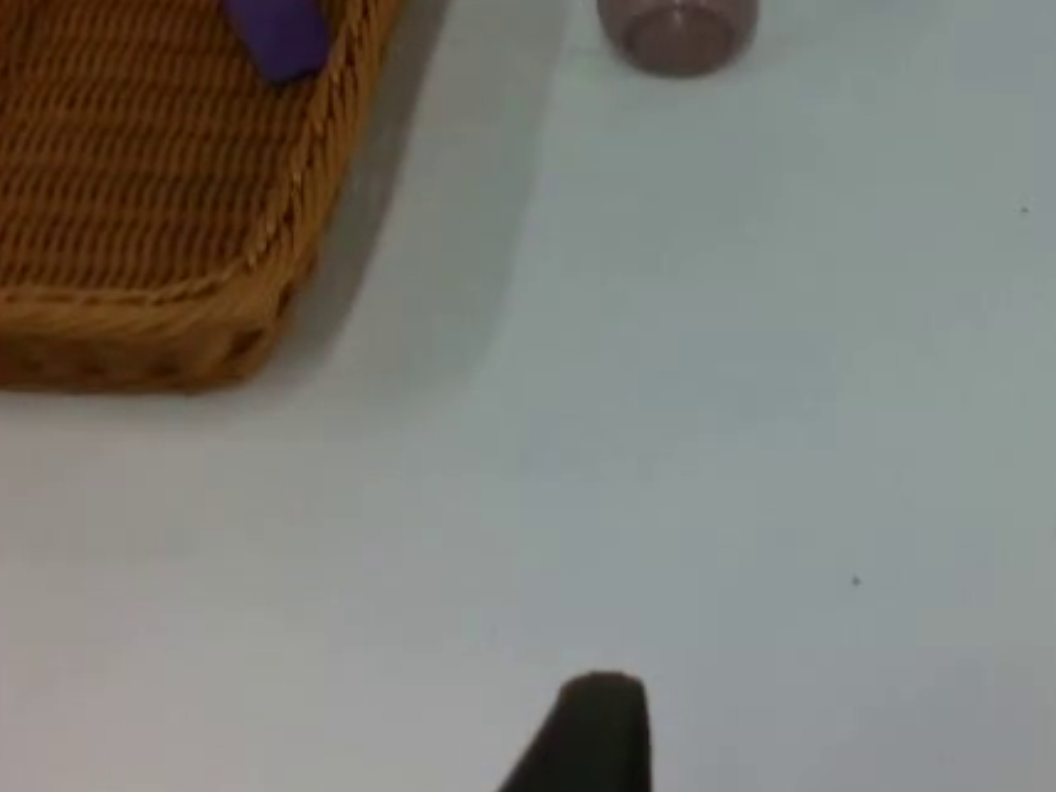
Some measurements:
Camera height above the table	0.38 m
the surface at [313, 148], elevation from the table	0.05 m
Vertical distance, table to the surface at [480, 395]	0.00 m
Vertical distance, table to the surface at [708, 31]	0.02 m
